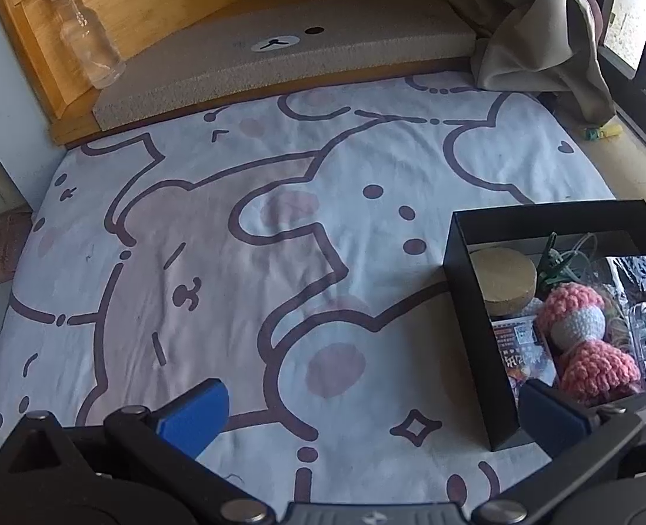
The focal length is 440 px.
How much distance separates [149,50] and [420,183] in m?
0.508

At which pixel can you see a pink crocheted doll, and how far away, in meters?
(579, 328), 0.279 meters

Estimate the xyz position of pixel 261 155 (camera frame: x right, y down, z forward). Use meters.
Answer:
(-0.074, -0.126, 0.503)

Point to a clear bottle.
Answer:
[82, 33]

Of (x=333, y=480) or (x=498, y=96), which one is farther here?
(x=498, y=96)

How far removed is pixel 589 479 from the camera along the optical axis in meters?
0.062

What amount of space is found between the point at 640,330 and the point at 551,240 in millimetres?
106

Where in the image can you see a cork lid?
(503,272)

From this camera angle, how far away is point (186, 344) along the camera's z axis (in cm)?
36.1

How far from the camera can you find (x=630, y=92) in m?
0.472

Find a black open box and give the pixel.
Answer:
(463, 256)

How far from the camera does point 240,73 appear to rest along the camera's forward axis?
0.540m

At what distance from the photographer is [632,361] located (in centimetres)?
24.6

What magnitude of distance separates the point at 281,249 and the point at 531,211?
22.4 centimetres

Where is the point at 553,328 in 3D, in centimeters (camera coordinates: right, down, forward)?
(17.4, 4.9, 29.8)

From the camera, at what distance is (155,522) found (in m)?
0.056

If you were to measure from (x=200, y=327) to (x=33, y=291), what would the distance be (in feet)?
0.792

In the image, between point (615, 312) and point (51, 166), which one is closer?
point (615, 312)

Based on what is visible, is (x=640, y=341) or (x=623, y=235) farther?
(x=623, y=235)

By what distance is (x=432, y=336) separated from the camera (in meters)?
0.338

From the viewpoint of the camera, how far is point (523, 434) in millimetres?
244

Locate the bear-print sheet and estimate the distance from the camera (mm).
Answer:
(256, 252), 409 mm
